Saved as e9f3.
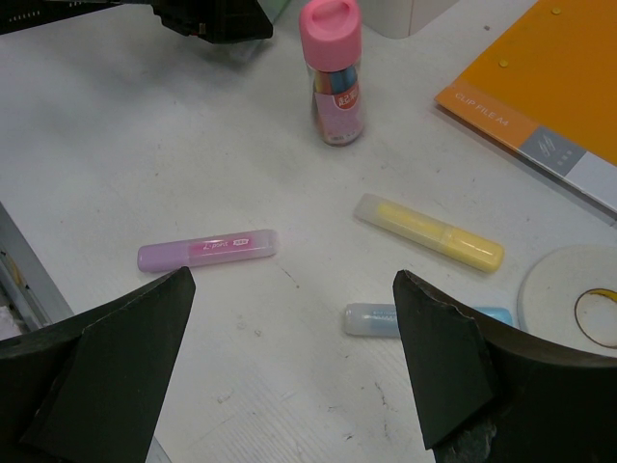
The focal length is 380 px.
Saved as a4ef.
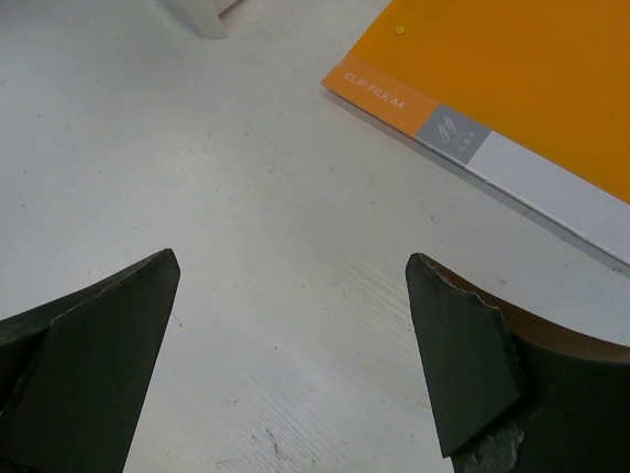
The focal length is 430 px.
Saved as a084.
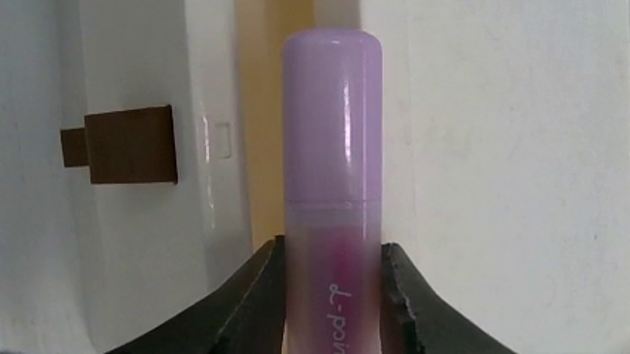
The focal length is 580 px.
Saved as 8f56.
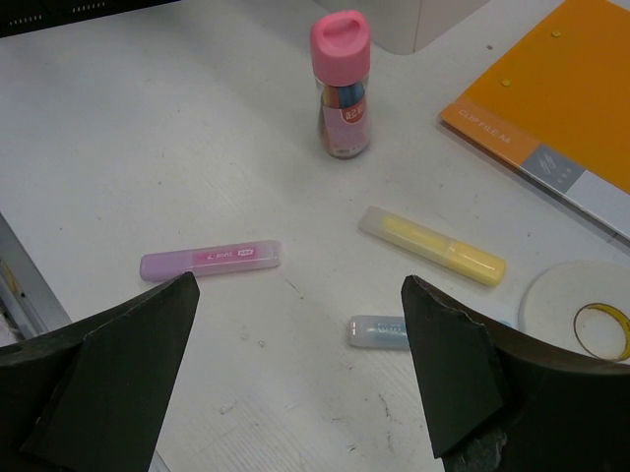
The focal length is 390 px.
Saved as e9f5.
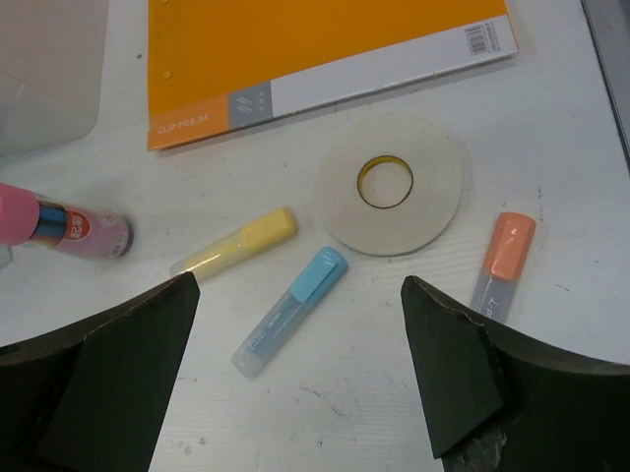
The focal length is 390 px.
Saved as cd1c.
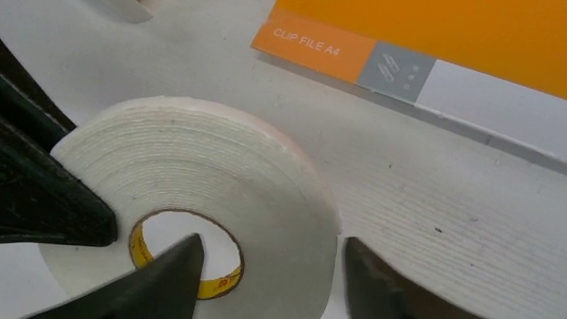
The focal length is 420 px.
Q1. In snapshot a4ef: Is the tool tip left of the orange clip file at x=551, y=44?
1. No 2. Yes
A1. 2

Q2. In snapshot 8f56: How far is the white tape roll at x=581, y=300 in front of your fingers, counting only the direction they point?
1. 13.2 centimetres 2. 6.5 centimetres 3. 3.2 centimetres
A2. 2

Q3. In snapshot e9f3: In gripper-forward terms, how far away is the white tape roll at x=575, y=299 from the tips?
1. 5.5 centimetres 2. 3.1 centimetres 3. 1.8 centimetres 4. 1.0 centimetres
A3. 1

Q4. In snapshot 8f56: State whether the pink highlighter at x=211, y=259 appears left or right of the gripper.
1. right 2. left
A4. 2

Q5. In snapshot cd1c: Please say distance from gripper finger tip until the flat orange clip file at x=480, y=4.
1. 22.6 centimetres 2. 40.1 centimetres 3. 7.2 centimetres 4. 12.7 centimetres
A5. 1

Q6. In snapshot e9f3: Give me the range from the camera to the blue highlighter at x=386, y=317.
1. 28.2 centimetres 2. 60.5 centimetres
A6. 1

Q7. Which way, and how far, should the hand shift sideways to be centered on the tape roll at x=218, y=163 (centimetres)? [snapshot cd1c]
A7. left 1.5 centimetres

